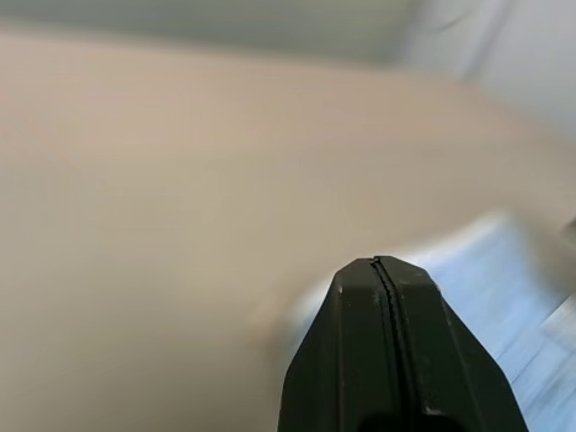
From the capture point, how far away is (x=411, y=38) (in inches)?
34.76

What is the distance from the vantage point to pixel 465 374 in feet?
0.200

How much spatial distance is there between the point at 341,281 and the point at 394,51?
2.922 ft

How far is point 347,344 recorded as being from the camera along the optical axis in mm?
64

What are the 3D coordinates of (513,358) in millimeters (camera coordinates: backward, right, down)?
(-212, 103, 65)

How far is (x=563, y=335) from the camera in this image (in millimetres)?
236

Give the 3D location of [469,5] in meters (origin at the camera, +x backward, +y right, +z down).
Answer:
(-0.821, 0.312, -0.363)

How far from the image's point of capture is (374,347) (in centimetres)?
6.4

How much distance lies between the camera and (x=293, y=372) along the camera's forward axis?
0.067m

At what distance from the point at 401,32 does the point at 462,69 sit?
130mm

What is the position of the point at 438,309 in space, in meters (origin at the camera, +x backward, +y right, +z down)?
(-0.070, 0.022, 0.014)

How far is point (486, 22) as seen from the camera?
2.662 ft

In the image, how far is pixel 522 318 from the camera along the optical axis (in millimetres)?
235

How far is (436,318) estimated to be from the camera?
0.225 feet
